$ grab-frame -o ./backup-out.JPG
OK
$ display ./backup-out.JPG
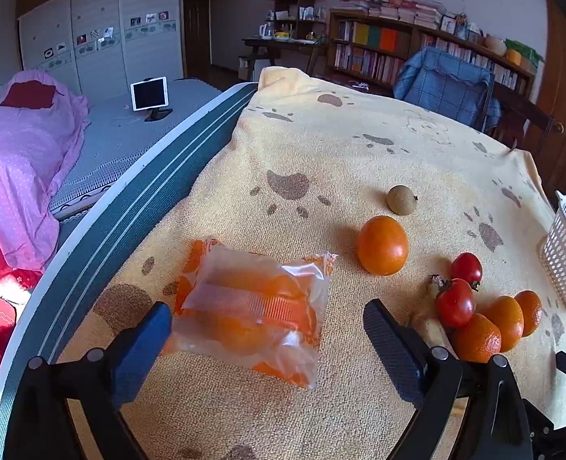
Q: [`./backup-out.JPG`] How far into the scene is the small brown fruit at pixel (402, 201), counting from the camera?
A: The small brown fruit at pixel (402, 201) sits about 19 cm away.
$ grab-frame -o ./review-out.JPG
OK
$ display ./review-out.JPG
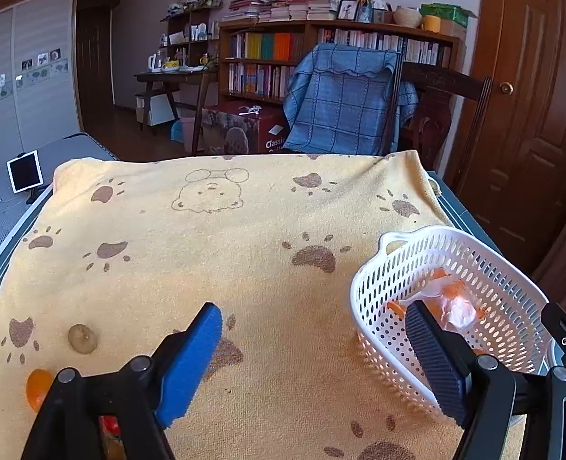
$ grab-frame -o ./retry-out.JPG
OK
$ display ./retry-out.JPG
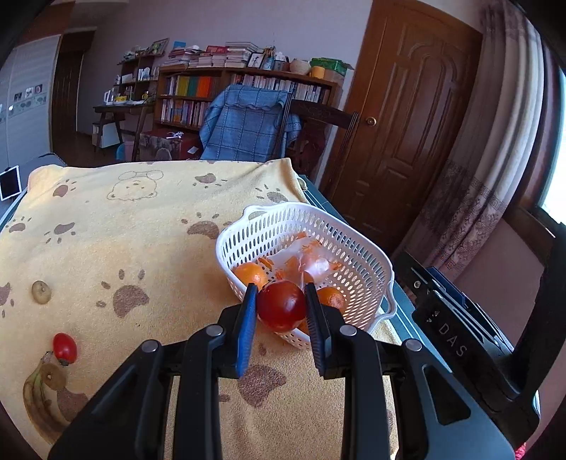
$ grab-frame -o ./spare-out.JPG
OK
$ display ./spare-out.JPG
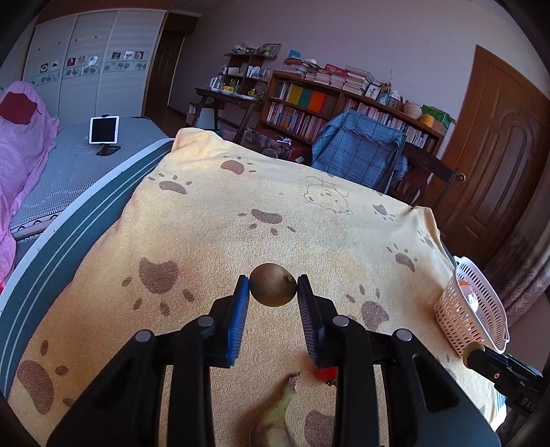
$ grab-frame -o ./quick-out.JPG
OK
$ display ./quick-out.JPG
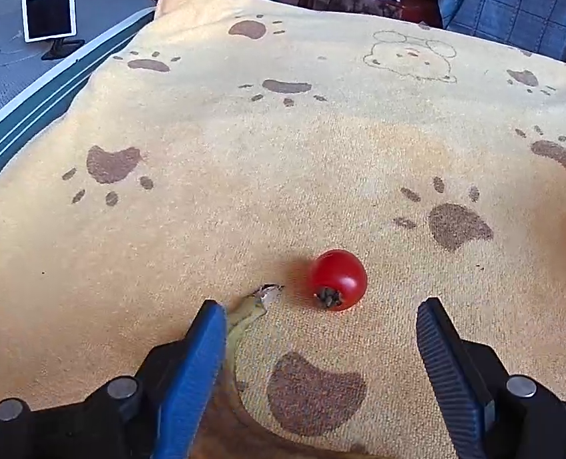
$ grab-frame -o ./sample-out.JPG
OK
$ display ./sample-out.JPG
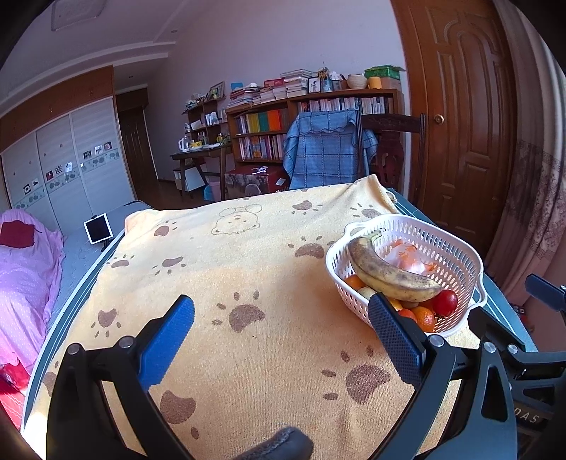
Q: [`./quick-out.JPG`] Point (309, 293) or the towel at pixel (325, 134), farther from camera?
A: The towel at pixel (325, 134) is farther.
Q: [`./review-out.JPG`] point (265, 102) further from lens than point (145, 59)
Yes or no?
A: No
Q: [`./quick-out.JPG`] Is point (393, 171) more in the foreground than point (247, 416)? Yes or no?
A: No
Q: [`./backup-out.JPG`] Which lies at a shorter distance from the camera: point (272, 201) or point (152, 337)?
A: Point (152, 337) is nearer the lens.
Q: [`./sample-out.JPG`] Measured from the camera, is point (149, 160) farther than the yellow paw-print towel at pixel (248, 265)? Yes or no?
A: Yes
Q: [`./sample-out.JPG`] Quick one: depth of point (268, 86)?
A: Around 146 cm.
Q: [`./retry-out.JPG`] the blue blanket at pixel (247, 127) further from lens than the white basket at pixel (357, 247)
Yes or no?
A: Yes
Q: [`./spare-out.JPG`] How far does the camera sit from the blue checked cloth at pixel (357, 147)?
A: It's about 122 cm away.
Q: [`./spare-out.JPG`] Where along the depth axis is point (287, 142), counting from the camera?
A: Estimated at 153 cm.
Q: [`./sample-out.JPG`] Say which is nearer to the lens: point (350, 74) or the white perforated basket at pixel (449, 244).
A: The white perforated basket at pixel (449, 244) is closest.
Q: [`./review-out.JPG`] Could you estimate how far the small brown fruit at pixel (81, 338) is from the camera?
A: 19 cm.
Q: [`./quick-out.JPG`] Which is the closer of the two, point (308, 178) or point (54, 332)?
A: Point (54, 332).
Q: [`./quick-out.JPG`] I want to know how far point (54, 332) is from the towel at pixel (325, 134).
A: 21 cm or so.
